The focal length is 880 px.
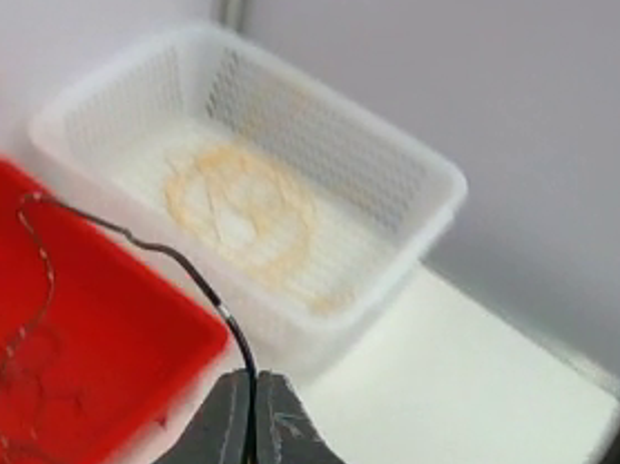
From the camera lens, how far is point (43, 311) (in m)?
0.76

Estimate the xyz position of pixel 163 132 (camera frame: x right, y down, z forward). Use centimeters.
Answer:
(-16.6, -10.4, 94.0)

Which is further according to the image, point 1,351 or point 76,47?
point 76,47

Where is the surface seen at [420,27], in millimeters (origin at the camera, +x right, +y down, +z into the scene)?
(97, -191, 852)

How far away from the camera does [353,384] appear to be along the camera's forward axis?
788 mm

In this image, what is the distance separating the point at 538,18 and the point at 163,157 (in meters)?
0.39

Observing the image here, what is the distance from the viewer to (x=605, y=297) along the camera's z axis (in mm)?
876

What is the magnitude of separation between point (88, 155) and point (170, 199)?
9.2cm

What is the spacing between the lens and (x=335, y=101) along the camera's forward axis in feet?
2.94

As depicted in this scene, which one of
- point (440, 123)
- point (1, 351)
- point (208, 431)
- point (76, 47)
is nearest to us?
point (208, 431)

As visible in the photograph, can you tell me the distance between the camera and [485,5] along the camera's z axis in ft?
2.63

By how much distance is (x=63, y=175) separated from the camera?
77.2 centimetres

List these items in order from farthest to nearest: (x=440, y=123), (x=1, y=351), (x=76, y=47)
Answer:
(x=440, y=123) → (x=76, y=47) → (x=1, y=351)

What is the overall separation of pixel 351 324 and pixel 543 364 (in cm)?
25.6

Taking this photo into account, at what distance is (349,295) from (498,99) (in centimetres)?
23.1

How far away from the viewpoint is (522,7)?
2.563ft

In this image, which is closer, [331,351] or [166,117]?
[331,351]

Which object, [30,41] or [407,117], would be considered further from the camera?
[407,117]

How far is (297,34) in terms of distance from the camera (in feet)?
3.10

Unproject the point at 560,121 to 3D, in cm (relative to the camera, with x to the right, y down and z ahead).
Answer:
(21.9, -9.7, 81.2)

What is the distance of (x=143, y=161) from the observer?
905 millimetres

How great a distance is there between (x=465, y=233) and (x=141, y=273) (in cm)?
37.6
